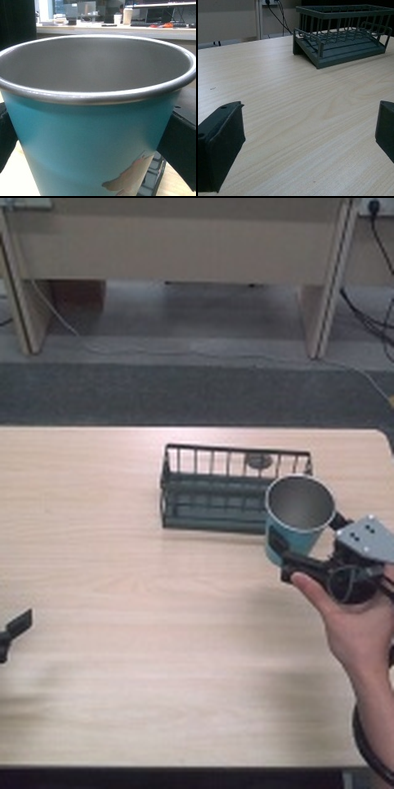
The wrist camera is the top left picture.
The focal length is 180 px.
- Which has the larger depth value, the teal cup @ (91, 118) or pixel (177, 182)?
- pixel (177, 182)
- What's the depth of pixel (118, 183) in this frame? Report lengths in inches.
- Around 2.8 inches.
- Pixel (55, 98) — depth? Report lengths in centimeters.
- Depth: 4.7 centimeters.
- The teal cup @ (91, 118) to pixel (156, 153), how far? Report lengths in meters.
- My estimate is 0.251 meters.
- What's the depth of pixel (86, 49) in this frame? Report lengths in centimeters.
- Roughly 13.1 centimeters from the viewpoint.
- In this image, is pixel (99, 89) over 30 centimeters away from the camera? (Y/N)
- N
